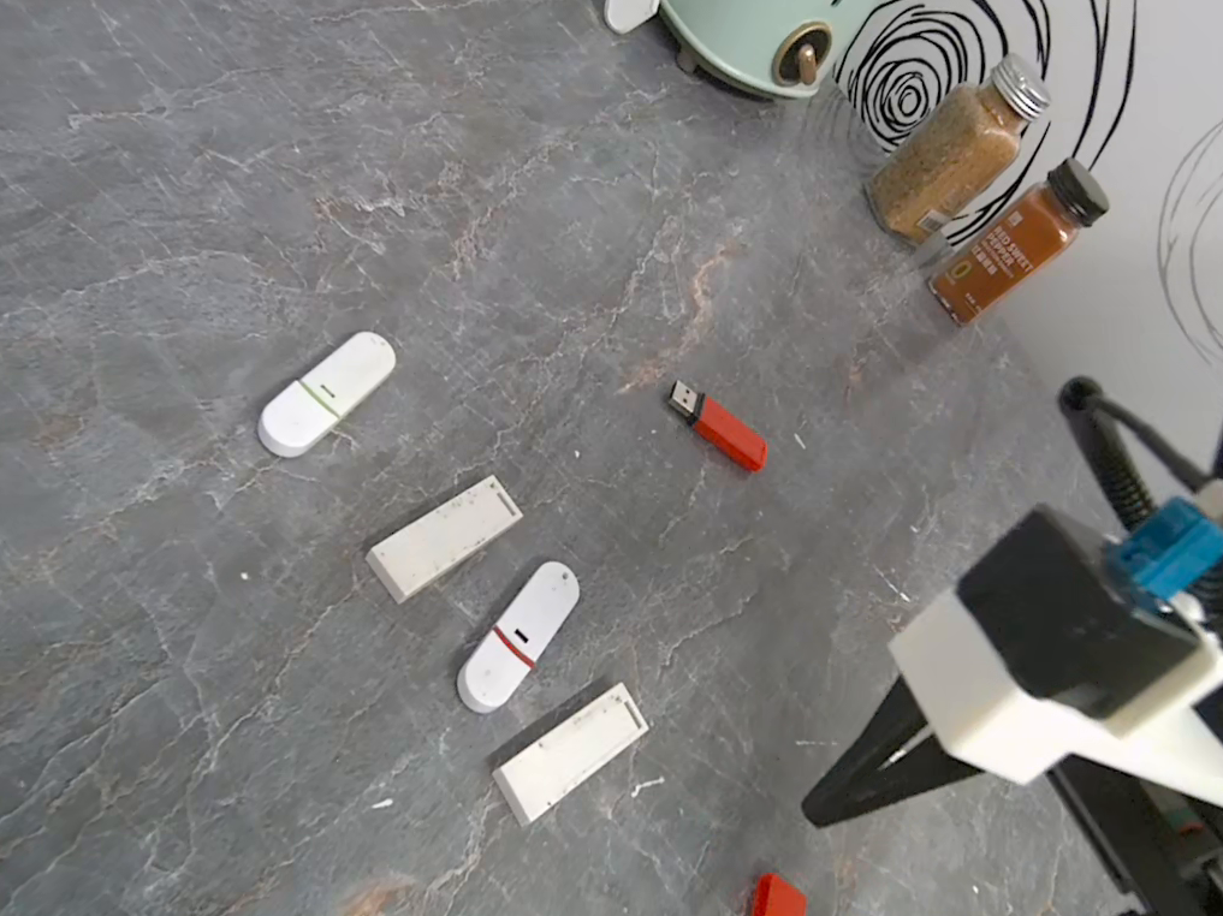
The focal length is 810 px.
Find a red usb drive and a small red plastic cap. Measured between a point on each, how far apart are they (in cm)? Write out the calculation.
Red usb drive: pixel (693, 408), depth ≈ 36.8 cm
Small red plastic cap: pixel (782, 904), depth ≈ 27.3 cm
Offset in the image plane ≈ 17.3 cm
Depth offset = 36.8 - 27.3 = 9.5 cm
Straight-line distance = sqrt(offset in the image plane^2 + depth offset^2) = sqrt(17.3^2 + 9.5^2) = 19.7 cm
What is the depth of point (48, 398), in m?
0.22
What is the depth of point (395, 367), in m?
0.29
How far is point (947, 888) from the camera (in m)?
0.33
